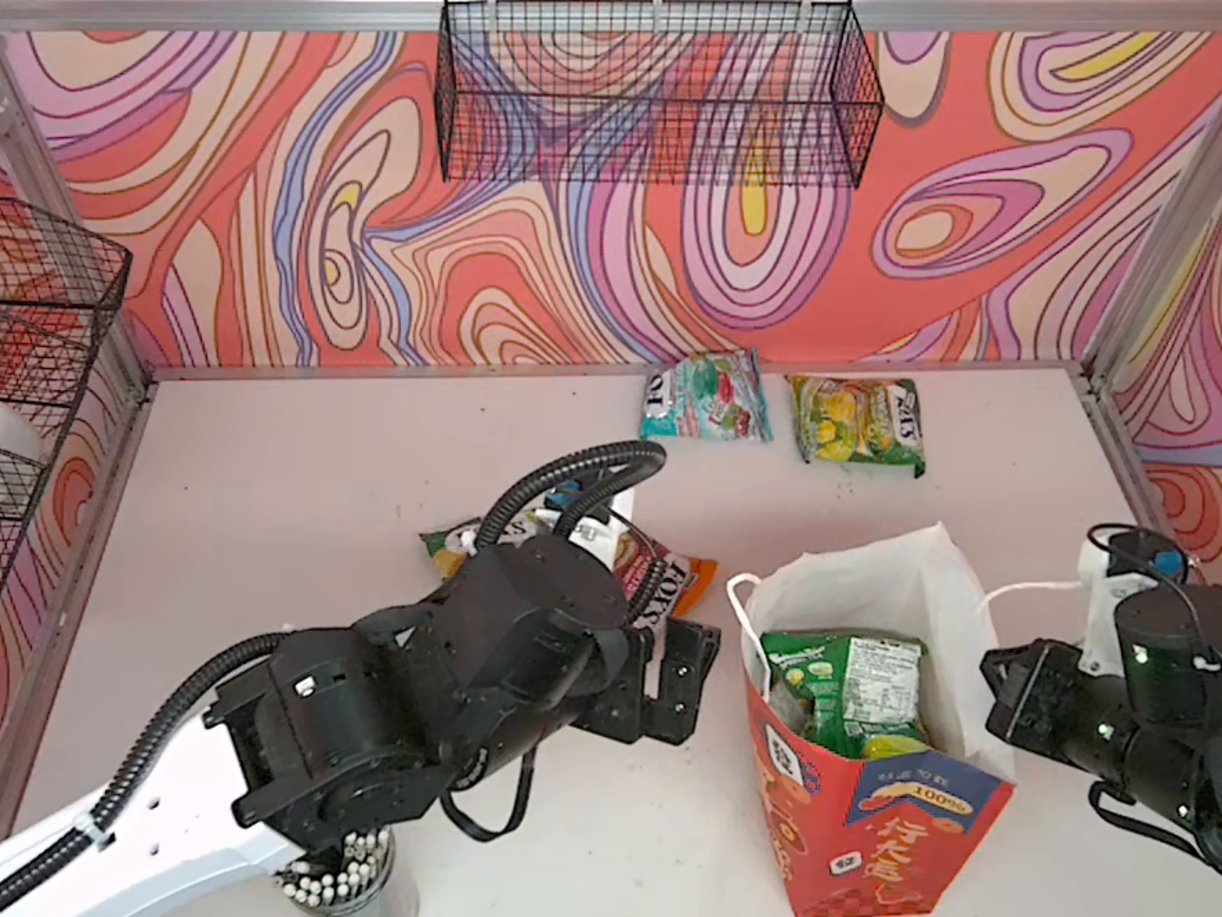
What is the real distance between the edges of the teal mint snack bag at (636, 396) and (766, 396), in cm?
15.4
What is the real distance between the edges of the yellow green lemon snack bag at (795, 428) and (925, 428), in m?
0.145
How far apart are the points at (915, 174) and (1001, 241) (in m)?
0.148
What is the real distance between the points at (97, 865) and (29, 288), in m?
0.788
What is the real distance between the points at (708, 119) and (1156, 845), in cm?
77.9
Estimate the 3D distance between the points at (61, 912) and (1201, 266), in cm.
119.5
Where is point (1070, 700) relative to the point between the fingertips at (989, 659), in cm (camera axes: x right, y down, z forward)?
0.2, 0.4, -11.0
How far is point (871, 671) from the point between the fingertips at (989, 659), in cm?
11.7
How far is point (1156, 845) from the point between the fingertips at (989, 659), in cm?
18.4
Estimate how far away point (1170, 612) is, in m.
0.505
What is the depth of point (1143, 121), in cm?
103.8
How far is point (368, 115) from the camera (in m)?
1.030
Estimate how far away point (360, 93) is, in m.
1.010
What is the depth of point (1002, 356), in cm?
128.4
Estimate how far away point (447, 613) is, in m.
0.447
